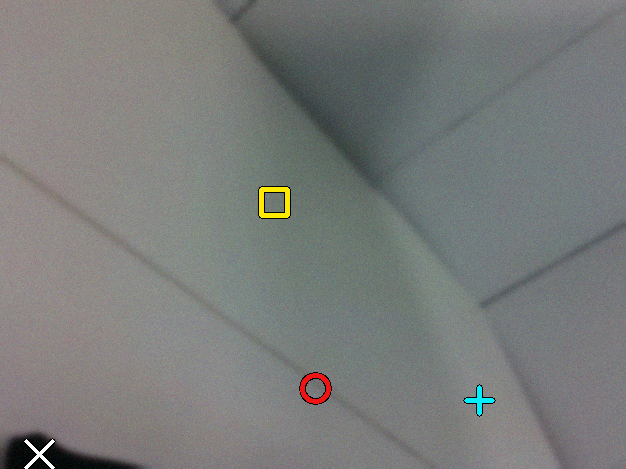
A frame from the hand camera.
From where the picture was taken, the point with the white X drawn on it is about 8.4 inches away.
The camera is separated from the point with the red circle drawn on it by 16.8 inches.
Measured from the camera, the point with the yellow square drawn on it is 22.7 inches away.
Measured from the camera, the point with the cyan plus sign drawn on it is 31.1 inches away.
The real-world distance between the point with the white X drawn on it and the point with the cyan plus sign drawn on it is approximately 26.5 inches.
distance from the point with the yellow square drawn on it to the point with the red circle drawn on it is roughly 8.3 inches
